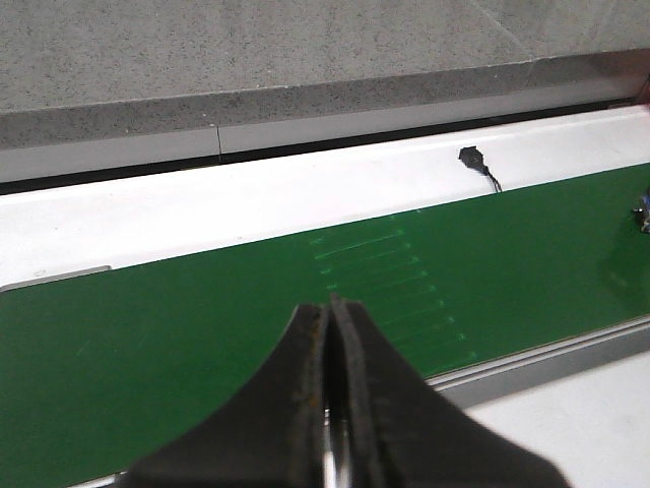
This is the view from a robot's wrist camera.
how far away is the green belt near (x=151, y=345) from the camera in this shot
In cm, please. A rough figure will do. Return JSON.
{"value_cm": 34}
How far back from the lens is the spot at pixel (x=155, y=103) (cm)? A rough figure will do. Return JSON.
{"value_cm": 49}
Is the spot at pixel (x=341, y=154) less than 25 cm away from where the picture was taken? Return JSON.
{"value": false}
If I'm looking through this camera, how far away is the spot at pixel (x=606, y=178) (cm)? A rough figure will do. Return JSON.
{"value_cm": 48}
